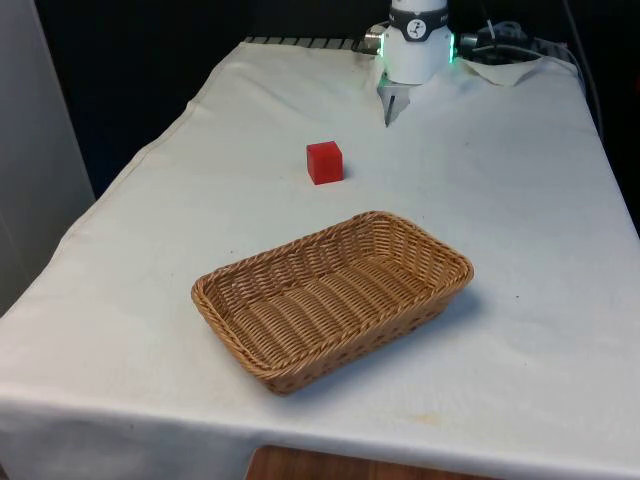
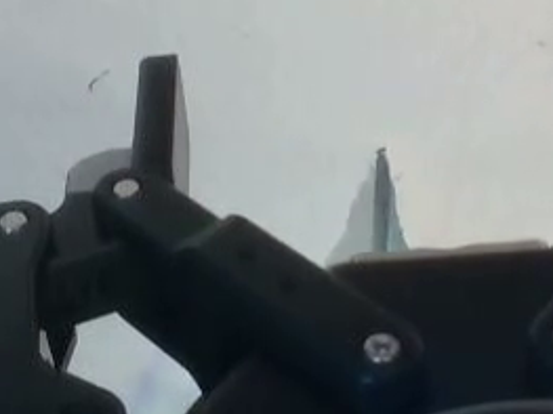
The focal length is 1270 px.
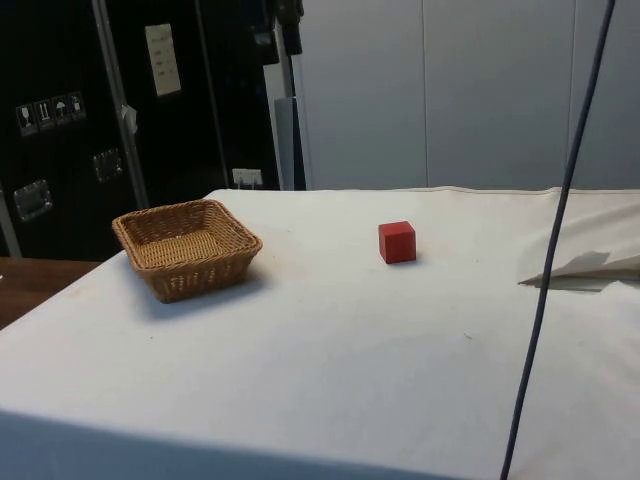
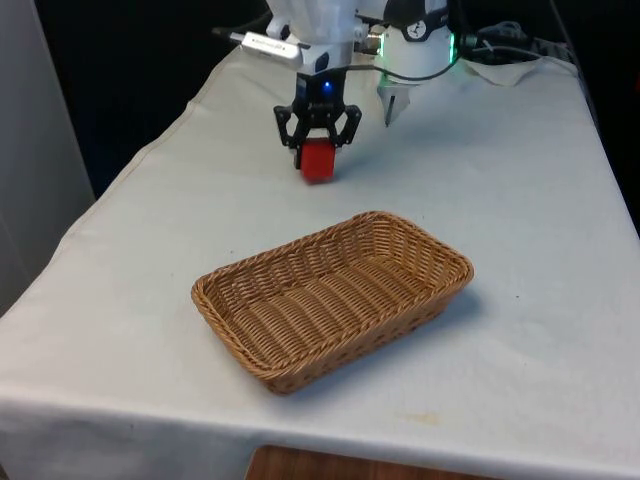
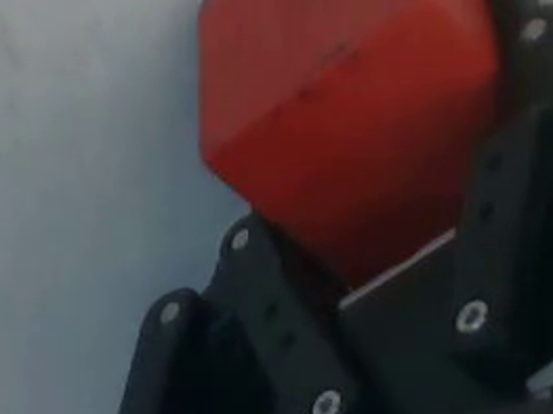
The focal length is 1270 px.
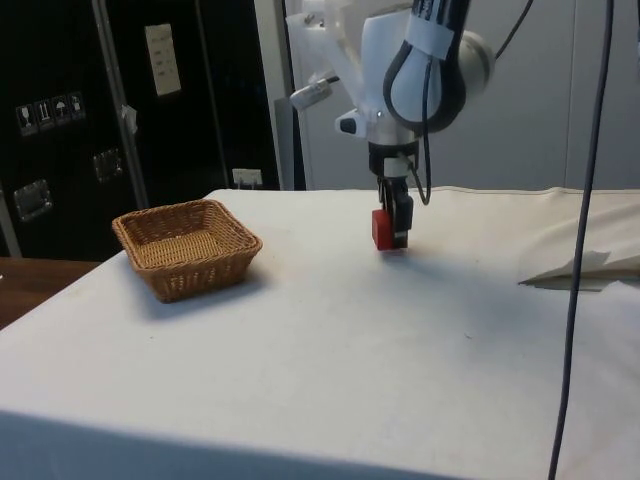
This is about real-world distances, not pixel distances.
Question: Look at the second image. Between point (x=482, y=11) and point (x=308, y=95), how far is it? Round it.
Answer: 10 cm

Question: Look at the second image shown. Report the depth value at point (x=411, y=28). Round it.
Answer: 64 cm

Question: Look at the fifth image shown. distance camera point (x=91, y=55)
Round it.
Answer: 27 cm

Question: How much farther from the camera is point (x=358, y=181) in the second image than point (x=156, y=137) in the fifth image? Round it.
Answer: 42 cm

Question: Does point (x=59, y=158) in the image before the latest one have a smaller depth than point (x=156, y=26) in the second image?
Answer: yes

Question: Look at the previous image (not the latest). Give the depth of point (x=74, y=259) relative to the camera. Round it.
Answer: 30 cm

